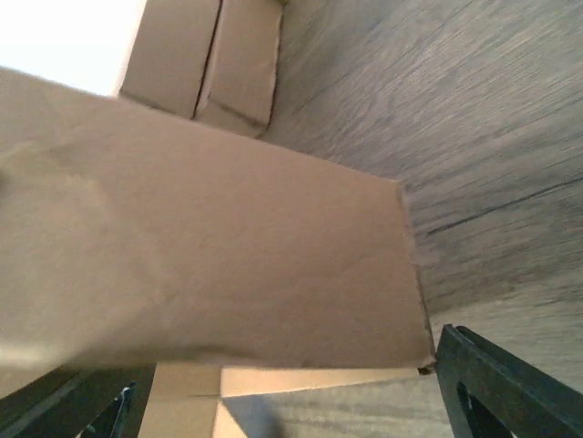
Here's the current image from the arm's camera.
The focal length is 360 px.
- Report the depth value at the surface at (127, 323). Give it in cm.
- I'd estimate 7.0 cm.
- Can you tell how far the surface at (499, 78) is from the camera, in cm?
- It's roughly 15.7 cm from the lens.
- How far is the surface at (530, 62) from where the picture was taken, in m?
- Close to 0.147 m.
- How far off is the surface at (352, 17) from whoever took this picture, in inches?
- 10.4 in from the camera.
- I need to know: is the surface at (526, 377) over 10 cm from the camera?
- No.
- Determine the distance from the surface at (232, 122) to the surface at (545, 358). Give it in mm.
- About 283 mm, straight-line.
